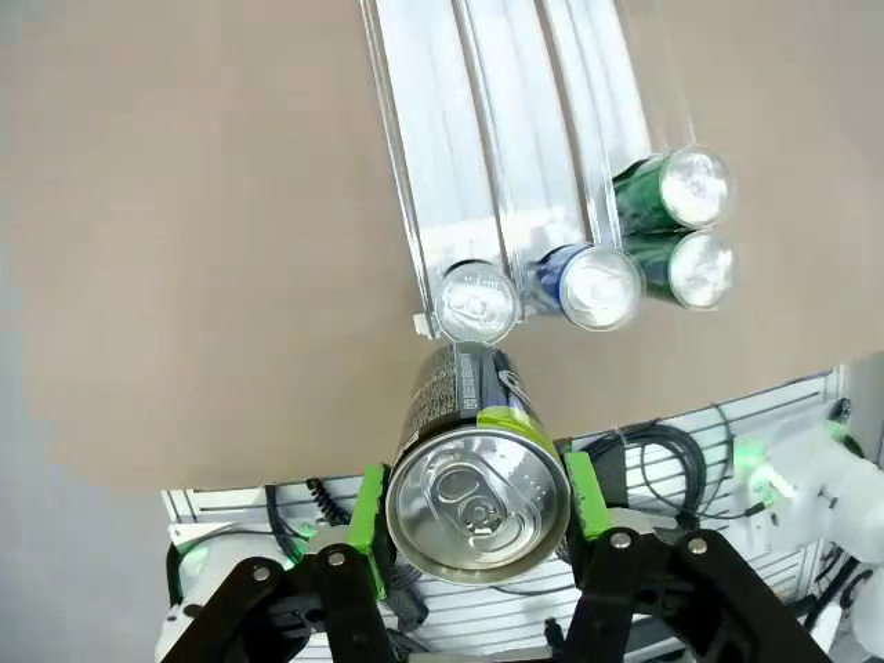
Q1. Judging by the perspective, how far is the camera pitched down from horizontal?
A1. ~79°

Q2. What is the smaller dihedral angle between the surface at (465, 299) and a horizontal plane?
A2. ~1°

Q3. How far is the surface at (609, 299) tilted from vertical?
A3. ~88°

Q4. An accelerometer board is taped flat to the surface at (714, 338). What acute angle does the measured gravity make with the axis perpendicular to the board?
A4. ~0°

